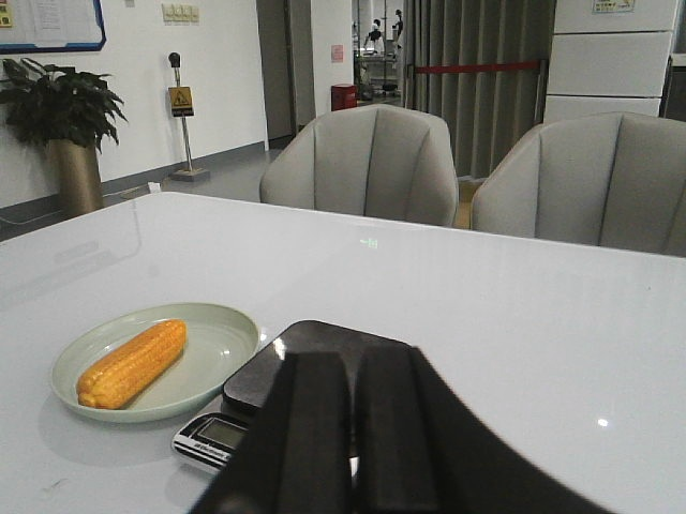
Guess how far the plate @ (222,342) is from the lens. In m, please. Approximately 0.575 m.
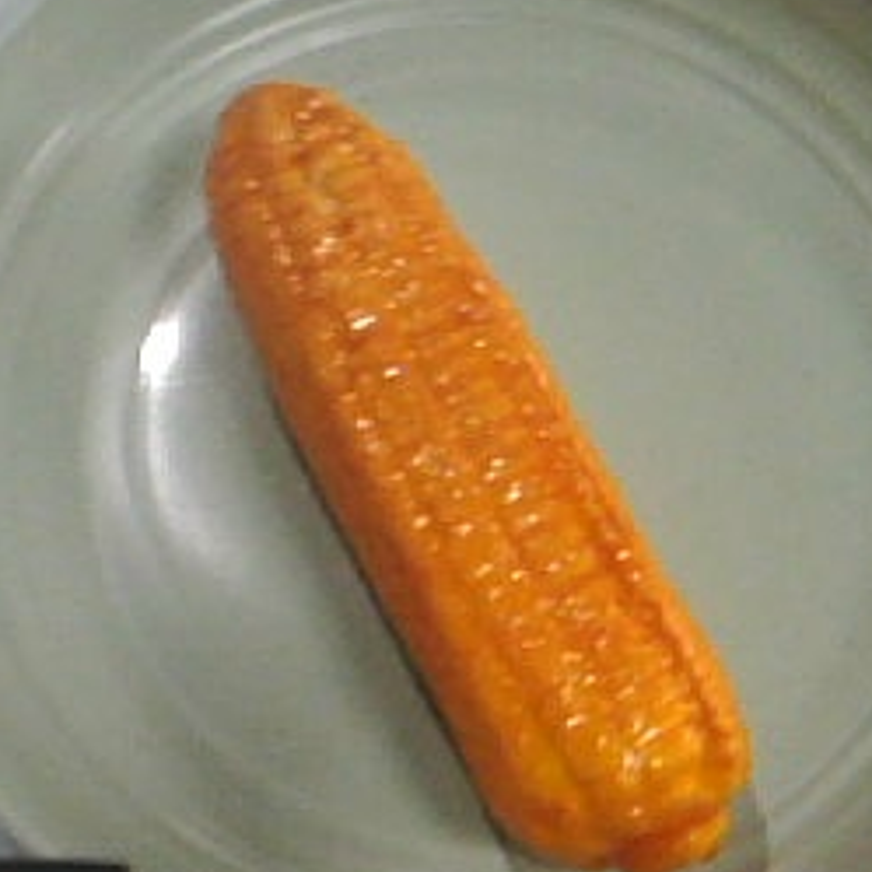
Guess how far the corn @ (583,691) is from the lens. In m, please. Approximately 0.235 m.
